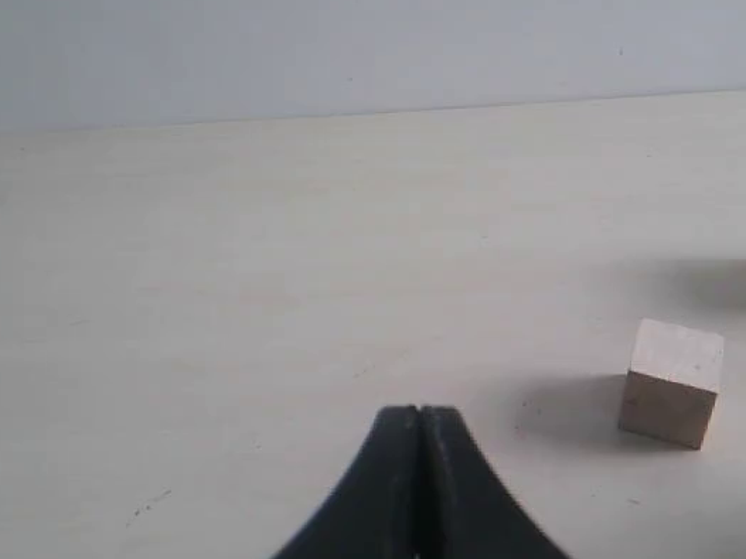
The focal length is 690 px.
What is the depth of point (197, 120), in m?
0.657
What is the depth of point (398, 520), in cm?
8.1
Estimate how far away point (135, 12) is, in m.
0.597
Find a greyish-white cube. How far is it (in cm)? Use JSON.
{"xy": [677, 360], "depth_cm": 31.8}
